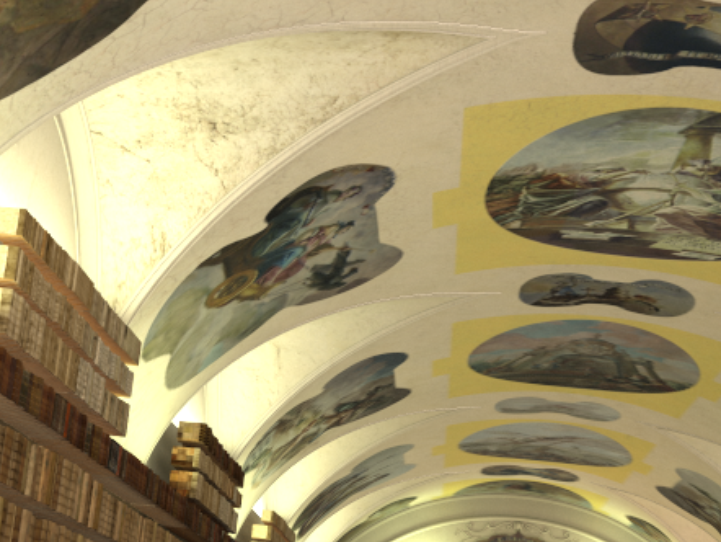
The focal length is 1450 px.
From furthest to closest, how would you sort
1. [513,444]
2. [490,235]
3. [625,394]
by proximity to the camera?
[513,444] → [625,394] → [490,235]

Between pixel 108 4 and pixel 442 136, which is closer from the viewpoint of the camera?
pixel 108 4

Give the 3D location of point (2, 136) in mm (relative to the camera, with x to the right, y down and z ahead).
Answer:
(-2348, -869, 9867)

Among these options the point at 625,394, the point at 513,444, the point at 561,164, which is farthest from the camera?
the point at 513,444

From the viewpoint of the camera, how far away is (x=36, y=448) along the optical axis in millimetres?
10673

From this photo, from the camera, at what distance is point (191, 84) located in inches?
502

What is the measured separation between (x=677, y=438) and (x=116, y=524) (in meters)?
16.3

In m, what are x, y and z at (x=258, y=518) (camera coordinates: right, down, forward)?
(-2.00, 4.83, 28.16)

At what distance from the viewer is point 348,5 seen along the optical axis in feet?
36.9

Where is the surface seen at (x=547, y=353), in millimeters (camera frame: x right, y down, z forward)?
(3040, 1334, 23407)

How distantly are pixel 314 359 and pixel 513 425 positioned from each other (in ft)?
30.9

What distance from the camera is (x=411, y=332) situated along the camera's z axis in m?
21.1

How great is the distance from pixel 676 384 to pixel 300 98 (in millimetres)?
12738

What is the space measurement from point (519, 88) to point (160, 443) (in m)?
7.37

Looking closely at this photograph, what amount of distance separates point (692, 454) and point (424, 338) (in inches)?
343

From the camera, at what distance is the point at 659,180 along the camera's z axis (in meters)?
15.7

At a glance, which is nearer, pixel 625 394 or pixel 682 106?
pixel 682 106

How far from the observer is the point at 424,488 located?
36392mm

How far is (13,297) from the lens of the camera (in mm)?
9934

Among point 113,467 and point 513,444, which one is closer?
point 113,467

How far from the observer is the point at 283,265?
1604cm

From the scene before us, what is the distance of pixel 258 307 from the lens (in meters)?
16.8

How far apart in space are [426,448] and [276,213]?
16881mm
